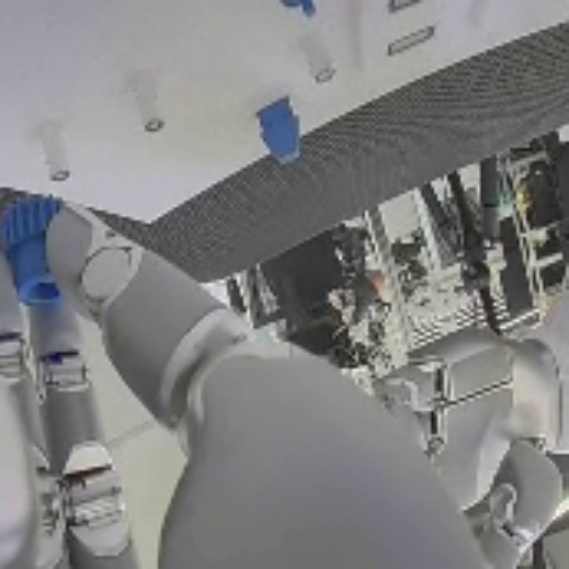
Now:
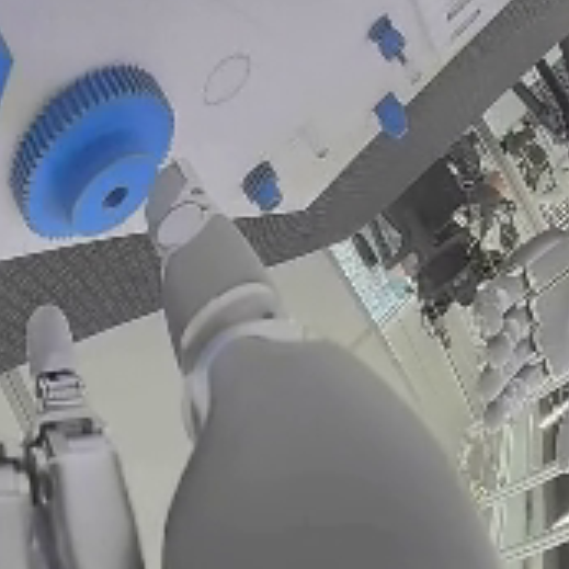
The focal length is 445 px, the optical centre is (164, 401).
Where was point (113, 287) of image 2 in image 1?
out of view
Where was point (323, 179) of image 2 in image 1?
[176, 186]
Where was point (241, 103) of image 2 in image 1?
out of view
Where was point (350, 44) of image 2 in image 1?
out of view
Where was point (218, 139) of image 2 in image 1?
out of view
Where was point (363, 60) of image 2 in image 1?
out of view
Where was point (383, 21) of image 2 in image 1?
out of view
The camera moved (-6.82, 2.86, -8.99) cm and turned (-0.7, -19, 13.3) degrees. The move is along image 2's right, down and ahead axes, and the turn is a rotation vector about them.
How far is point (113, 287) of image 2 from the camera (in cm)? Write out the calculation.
Same point in image 1: out of view, so can't triangulate
Depth by eye ≈ 30.0 cm
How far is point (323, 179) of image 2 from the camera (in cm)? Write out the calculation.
Same point in image 1: (176, 186)
Lens distortion: too large to triangulate
Depth by eye ≈ 36.0 cm
